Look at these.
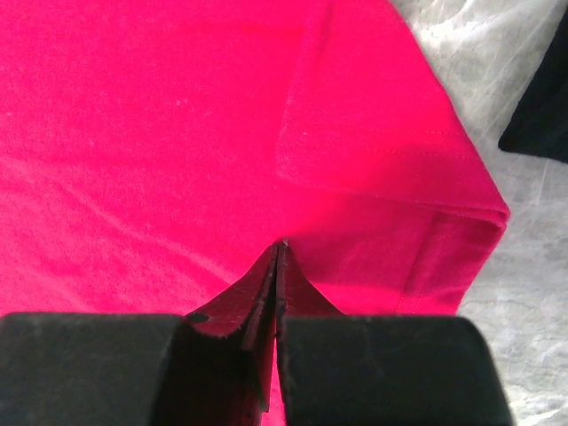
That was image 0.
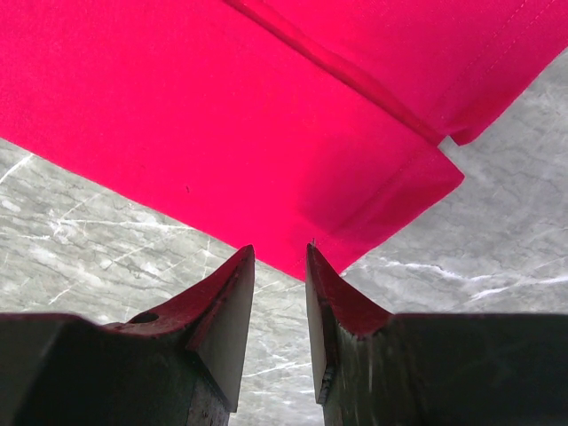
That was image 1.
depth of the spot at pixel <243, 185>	17.4 cm
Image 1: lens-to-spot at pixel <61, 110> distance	15.7 cm
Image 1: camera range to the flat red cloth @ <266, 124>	15.4 cm
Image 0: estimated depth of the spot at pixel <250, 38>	11.4 cm
